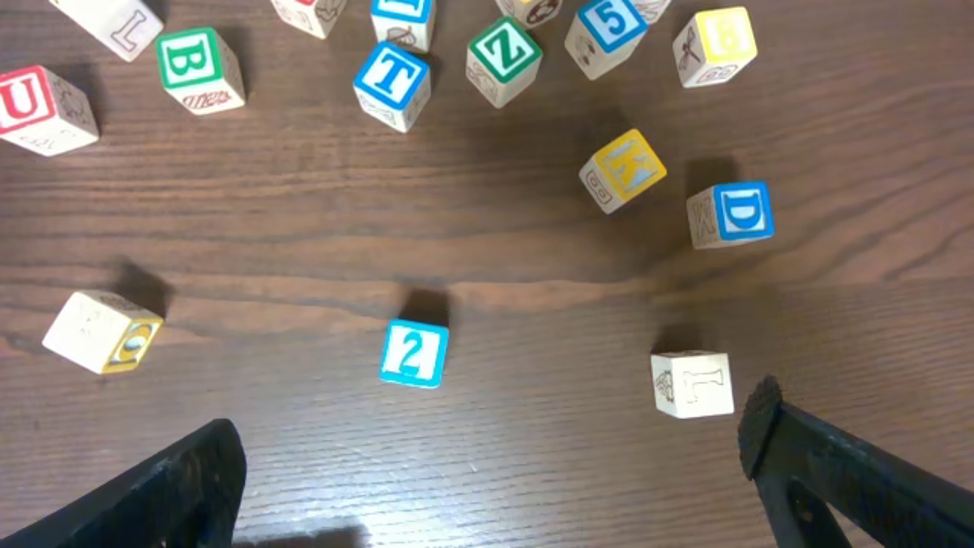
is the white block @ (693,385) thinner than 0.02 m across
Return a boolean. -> false
